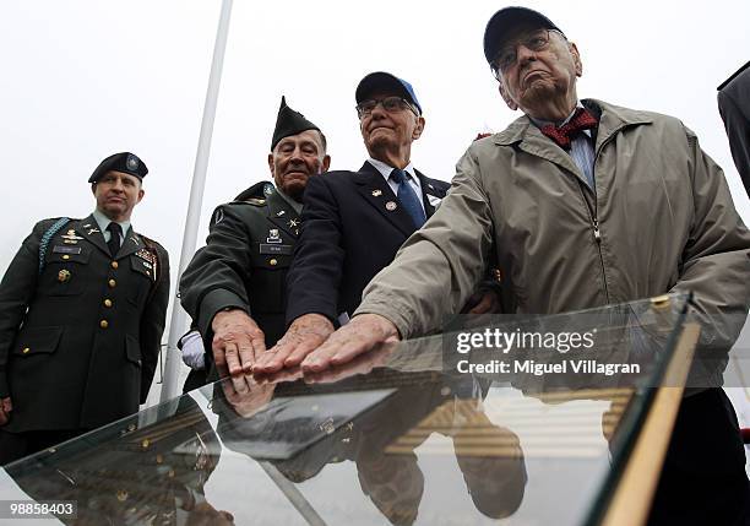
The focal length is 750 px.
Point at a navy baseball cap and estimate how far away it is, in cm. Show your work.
Position in the image: (507, 23)
Opposite edges: (484, 39), (541, 14)
Span in the image = √((541 − 484)² + (39 − 14)²) = 62 px
Actual span ≈ 13.6 cm
Depth = focal length × actual span ÷ span in the image = 750 × 13.6 ÷ 62 = 164.5 cm
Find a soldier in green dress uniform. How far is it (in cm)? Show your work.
Position in the image: (254, 251)
Opposite edges: (200, 384), (303, 117)
Span in the image = √((303 − 200)² + (384 − 117)²) = 286 px
Actual span ≈ 71.8 cm
Depth = focal length × actual span ÷ span in the image = 750 × 71.8 ÷ 286 = 188.3 cm
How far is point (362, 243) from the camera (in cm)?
172.4
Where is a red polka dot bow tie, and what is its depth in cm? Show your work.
Position in the image: (570, 128)
Opposite edges: (549, 137), (594, 117)
Span in the image = √((594 − 549)² + (137 − 117)²) = 49 px
Actual span ≈ 10.0 cm
Depth = focal length × actual span ÷ span in the image = 750 × 10.0 ÷ 49 = 153.1 cm
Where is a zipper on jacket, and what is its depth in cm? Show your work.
Position in the image: (596, 236)
Opposite edges: (594, 157), (610, 302)
Span in the image = √((610 − 594)² + (302 − 157)²) = 146 px
Actual span ≈ 26.3 cm
Depth = focal length × actual span ÷ span in the image = 750 × 26.3 ÷ 146 = 135.1 cm
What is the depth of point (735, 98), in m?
1.551
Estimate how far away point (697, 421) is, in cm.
123.8
